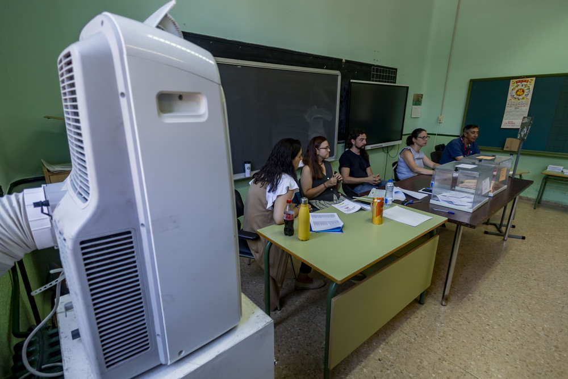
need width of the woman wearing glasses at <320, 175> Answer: 1.2 ft.
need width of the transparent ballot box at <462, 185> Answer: 1.4 ft.
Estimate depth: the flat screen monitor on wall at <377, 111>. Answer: 14.7 ft.
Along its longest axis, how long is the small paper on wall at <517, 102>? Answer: 2.6 ft.
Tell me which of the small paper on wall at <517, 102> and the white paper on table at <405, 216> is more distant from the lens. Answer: The small paper on wall.
